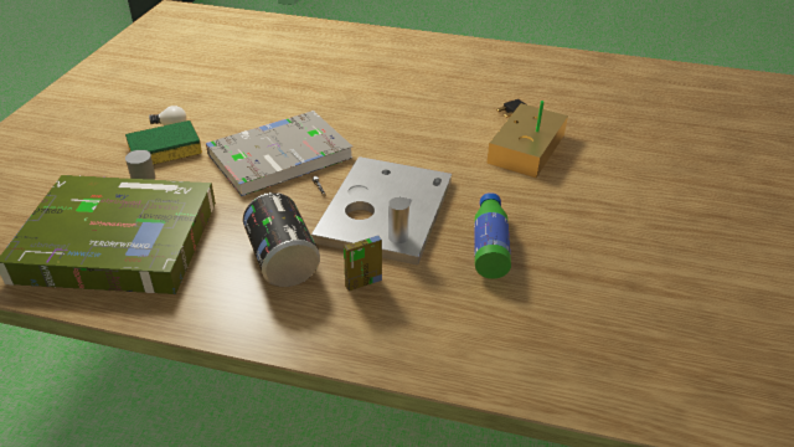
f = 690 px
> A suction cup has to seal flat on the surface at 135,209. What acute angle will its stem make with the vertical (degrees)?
0 deg
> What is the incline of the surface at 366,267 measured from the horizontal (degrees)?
90 deg
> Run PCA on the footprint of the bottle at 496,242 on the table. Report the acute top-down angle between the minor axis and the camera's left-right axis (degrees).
4 deg
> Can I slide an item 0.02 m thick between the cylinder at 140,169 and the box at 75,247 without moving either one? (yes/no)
yes
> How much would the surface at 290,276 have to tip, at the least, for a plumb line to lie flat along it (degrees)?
0 deg
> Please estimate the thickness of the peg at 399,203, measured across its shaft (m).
0.03 m
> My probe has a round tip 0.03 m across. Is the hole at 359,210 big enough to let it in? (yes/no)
yes
